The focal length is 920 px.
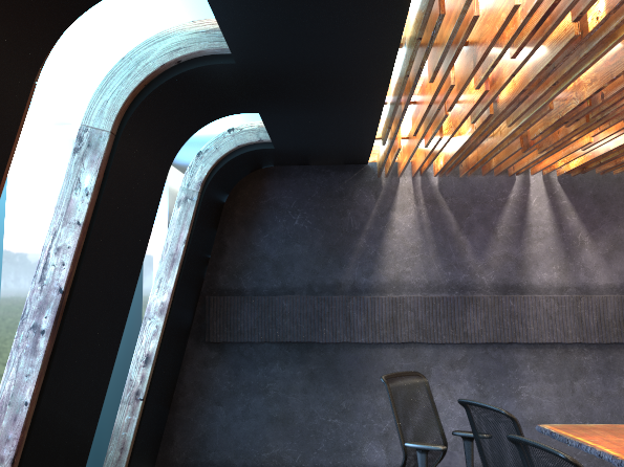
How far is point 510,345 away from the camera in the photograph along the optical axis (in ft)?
31.7

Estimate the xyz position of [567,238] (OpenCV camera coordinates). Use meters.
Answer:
(2.56, 0.02, 9.72)

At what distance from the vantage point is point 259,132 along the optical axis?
818 centimetres

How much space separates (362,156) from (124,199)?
397 centimetres

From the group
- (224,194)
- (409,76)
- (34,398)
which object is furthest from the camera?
(224,194)

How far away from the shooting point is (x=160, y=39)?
16.1ft

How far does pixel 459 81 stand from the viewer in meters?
5.28

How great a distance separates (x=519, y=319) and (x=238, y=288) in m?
2.80

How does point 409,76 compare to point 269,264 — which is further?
point 269,264

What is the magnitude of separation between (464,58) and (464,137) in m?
2.25

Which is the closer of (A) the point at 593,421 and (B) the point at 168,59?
(B) the point at 168,59

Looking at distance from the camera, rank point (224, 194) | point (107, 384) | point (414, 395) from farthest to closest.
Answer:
point (224, 194) → point (414, 395) → point (107, 384)

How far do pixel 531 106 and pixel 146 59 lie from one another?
2.45 m

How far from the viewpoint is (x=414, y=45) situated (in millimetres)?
4219

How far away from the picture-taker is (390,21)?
4.23 metres

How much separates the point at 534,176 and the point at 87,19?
17.9 feet

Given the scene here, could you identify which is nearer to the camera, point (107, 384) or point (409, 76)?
point (409, 76)

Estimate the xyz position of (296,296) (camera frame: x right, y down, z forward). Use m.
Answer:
(-0.17, 0.63, 9.73)

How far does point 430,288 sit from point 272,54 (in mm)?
5305

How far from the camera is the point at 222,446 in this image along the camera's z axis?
970 centimetres

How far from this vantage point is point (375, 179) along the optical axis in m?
9.80

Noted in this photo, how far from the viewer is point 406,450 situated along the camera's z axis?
271 inches

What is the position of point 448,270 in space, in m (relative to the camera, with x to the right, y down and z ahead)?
(1.36, 0.35, 9.73)
